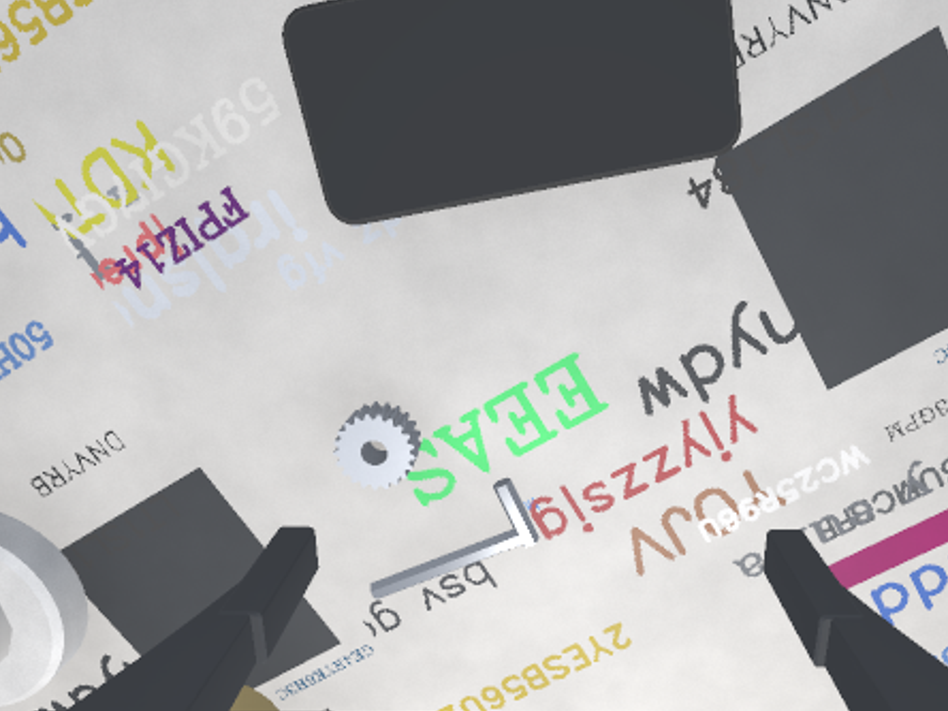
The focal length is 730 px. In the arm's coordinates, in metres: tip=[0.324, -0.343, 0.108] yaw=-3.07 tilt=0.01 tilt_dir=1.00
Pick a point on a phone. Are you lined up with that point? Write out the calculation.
Phone: at (507, 95)
Where the gripper would land: (543, 369)
Gap right in the image ~ -0.012 m
Gap up in the image ~ 0.098 m
Image right, in the arm's axes = (cos(yaw), sin(yaw)) = (cos(-3.07), sin(-3.07)) = (-0.997, -0.072)
Image up, in the arm's axes = (-sin(yaw), cos(yaw)) = (0.072, -0.997)
Move = gap right * image right + gap up * image up = -0.012 * (-0.997, -0.072) + 0.098 * (0.072, -0.997) = (0.019, -0.097) m
Target = tip + move = (0.324, -0.343) + (0.019, -0.097) = (0.343, -0.440) m
Distance to move = sqrt(0.019**2 + (-0.097)**2) = 0.099 m
Lined up (within 0.02 m)? 0.099 >= 0.02, so no
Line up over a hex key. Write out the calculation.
Hex key: at (472, 551)
Where the gripper would land: (543, 369)
Gap right in the image ~ -0.029 m
Gap up in the image ~ -0.077 m
Image right, in the arm's axes = (cos(yaw), sin(yaw)) = (cos(-3.07), sin(-3.07)) = (-0.997, -0.072)
Image up, in the arm's axes = (-sin(yaw), cos(yaw)) = (0.072, -0.997)
Move = gap right * image right + gap up * image up = -0.029 * (-0.997, -0.072) + (-0.077) * (0.072, -0.997) = (0.023, 0.079) m
Target = tip + move = (0.324, -0.343) + (0.023, 0.079) = (0.347, -0.264) m
Distance to move = sqrt(0.023**2 + 0.079**2) = 0.082 m
Already lined up (within 0.02 m)? 0.082 >= 0.02, so no
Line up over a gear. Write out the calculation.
Gear: at (368, 455)
Where the gripper would land: (543, 369)
Gap right in the image ~ -0.069 m
Gap up in the image ~ -0.033 m
Image right, in the arm's axes = (cos(yaw), sin(yaw)) = (cos(-3.07), sin(-3.07)) = (-0.997, -0.072)
Image up, in the arm's axes = (-sin(yaw), cos(yaw)) = (0.072, -0.997)
Move = gap right * image right + gap up * image up = -0.069 * (-0.997, -0.072) + (-0.033) * (0.072, -0.997) = (0.066, 0.038) m
Target = tip + move = (0.324, -0.343) + (0.066, 0.038) = (0.390, -0.305) m
Distance to move = sqrt(0.066**2 + 0.038**2) = 0.076 m
Already lined up (within 0.02 m)? 0.076 >= 0.02, so no
